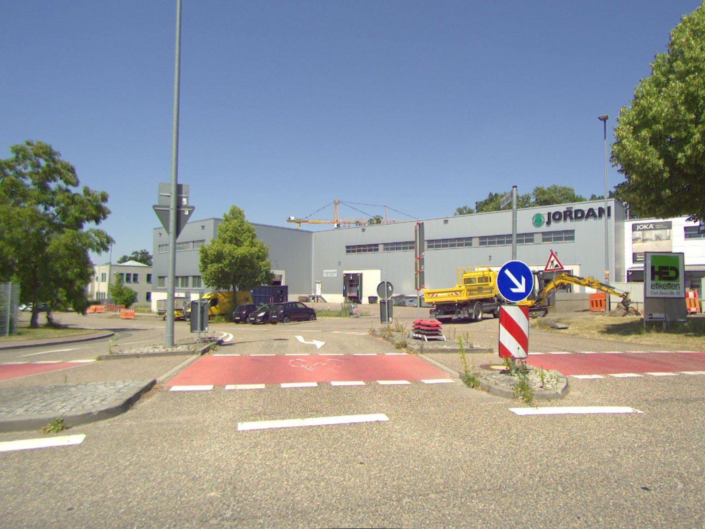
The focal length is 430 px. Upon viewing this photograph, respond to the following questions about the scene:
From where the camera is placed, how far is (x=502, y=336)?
6.34 meters

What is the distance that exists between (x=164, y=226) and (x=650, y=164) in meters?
12.5

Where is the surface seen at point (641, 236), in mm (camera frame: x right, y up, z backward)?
(30912, 2807, -45430)

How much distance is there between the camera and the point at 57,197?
22.2 m

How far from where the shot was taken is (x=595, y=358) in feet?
27.5

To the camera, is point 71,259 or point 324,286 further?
point 324,286

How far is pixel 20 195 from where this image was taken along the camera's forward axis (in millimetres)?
23497

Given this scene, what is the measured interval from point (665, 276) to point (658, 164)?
13.0 ft

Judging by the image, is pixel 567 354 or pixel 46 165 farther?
pixel 46 165

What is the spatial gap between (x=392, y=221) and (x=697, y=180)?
162 feet

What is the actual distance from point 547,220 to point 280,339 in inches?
1719

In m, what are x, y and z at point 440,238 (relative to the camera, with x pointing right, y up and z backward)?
(11.56, 3.28, -56.40)

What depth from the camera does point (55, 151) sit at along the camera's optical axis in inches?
901

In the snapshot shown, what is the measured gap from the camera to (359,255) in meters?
65.6

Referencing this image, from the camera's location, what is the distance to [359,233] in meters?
65.7

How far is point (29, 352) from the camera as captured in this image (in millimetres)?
9474

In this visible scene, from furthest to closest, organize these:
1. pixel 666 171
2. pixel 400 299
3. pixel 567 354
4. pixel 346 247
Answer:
pixel 346 247 → pixel 400 299 → pixel 666 171 → pixel 567 354

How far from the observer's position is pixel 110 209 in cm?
2391

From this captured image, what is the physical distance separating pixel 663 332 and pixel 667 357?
199 inches

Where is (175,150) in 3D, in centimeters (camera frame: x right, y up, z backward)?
(-364, 225, -909)

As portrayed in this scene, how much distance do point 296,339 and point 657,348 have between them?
28.7ft

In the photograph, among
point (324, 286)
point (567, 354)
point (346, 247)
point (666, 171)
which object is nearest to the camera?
point (567, 354)

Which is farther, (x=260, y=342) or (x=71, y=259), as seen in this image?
(x=71, y=259)
